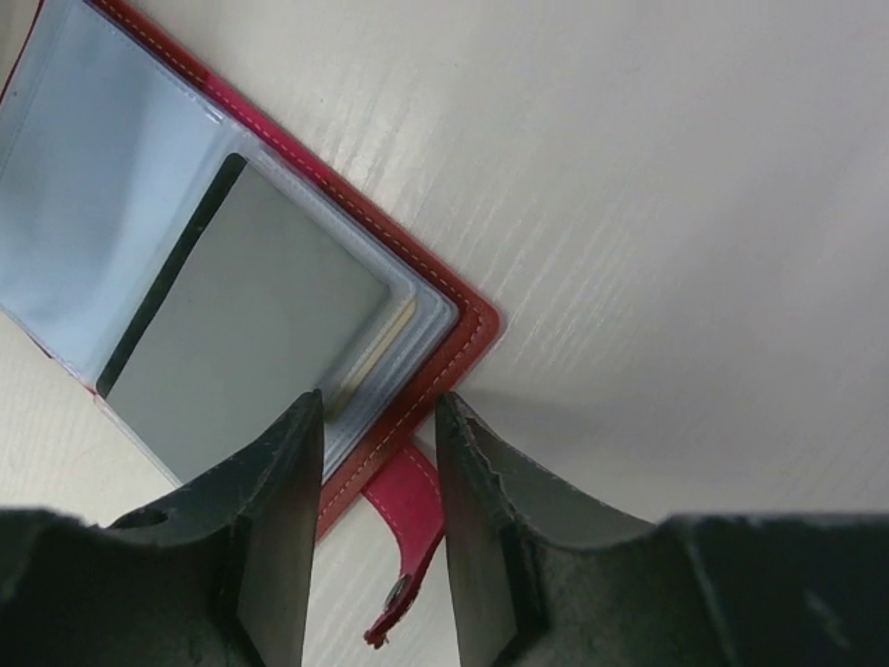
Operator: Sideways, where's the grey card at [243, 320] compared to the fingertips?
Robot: left 0.04m
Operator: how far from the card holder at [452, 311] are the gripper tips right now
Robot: roughly 0.03m
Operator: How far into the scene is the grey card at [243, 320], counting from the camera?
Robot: roughly 0.16m
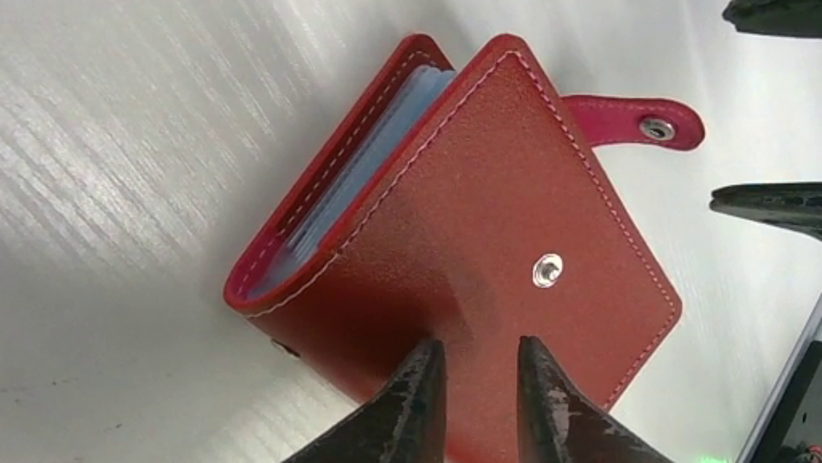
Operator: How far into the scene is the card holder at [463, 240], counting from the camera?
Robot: roughly 0.14m
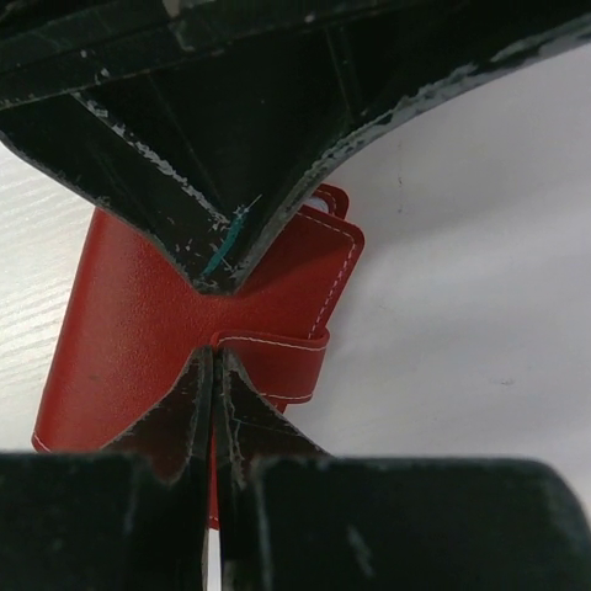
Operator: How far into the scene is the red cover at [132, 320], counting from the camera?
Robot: roughly 0.16m
